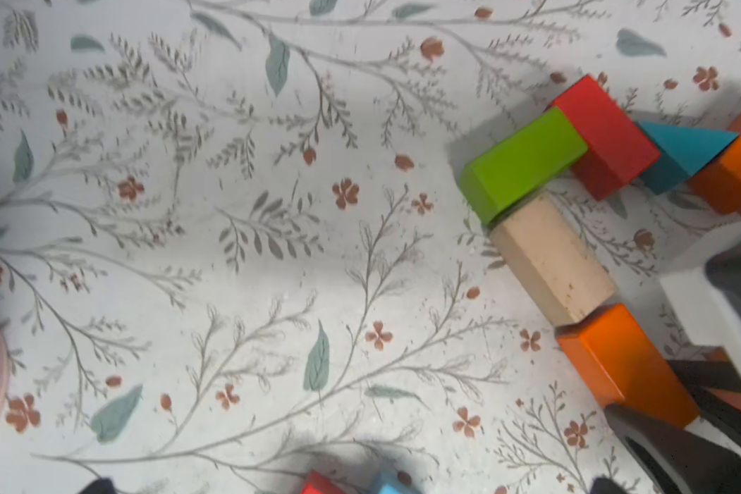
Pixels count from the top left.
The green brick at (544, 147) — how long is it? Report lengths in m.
0.066

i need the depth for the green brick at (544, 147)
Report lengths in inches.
10.0

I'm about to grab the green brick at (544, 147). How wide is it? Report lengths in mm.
30

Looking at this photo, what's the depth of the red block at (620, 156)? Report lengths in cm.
25.4

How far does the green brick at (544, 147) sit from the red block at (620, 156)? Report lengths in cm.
4.1

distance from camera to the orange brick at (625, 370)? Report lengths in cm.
22.9

